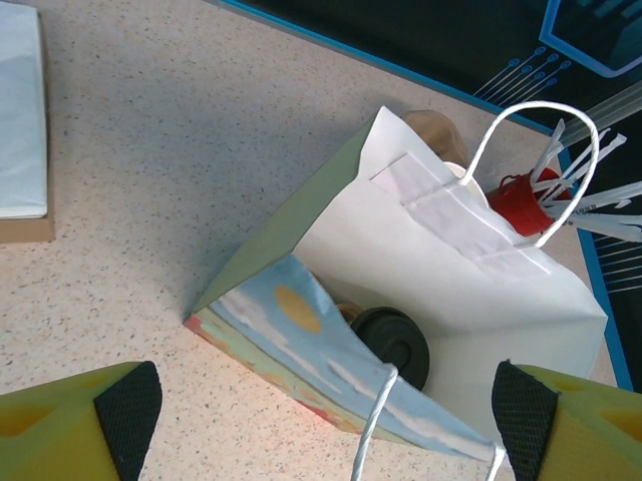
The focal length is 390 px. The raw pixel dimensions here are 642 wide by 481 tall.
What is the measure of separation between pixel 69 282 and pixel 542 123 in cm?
94.0

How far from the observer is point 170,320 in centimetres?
38.4

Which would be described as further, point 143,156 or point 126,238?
point 143,156

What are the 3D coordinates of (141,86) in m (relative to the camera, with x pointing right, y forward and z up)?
(-0.206, 0.446, 0.177)

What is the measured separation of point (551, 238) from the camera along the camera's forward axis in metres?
0.74

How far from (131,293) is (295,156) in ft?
0.85

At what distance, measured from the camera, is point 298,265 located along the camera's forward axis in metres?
0.17

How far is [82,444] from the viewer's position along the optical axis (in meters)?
0.07

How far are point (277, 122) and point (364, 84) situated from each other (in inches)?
7.46

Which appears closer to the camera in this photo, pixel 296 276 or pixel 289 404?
pixel 296 276

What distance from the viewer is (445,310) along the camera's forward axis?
349 mm

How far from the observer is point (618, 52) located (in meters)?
0.69

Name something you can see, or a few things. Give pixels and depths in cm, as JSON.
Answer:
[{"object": "paper bag", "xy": [461, 271], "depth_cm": 30.3}]

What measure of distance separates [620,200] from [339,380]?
52.8 centimetres

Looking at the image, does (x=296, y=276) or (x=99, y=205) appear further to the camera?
(x=99, y=205)

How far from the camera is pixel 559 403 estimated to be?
69 mm

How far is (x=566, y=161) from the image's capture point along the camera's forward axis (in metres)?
0.89

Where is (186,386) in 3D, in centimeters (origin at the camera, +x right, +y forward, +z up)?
(-12.9, 37.1, -14.0)
